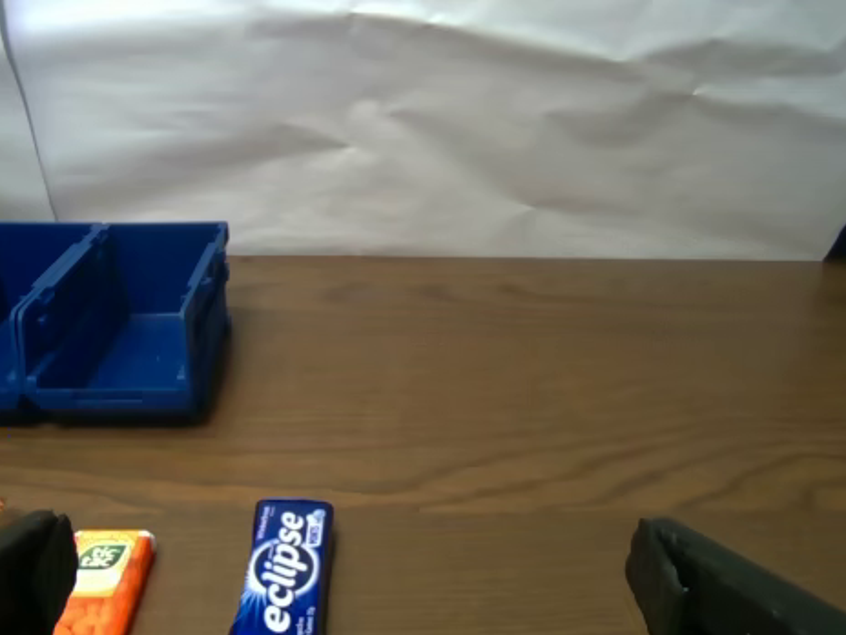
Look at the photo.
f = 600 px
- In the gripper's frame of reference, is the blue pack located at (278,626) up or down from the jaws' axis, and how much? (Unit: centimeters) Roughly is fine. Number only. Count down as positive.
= 14
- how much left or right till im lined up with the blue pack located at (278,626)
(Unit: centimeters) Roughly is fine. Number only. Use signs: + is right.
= -3
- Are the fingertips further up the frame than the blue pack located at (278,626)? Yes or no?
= yes
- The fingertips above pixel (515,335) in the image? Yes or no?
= no
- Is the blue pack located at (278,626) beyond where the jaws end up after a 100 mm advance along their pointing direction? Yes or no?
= no
